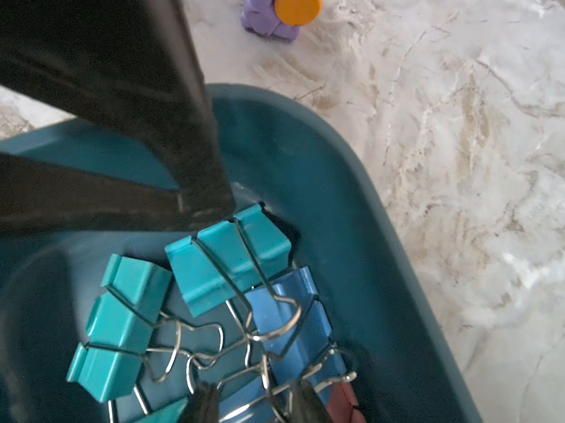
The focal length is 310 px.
The spot at <275, 185> has a depth from the camera of 14.5 cm.
The distance from the camera to the spot at <525, 63> is 24.3 cm.
Seen from the camera, the spot at <77, 420> lies at a depth of 11.9 cm.
With the spot at <409, 143> set to zero depth, the spot at <549, 148> sits at 3.1 cm.
Along the camera's viewing axis, the spot at <560, 175> is 22.8 cm out.
The photo places the spot at <309, 48> at a depth of 19.6 cm.
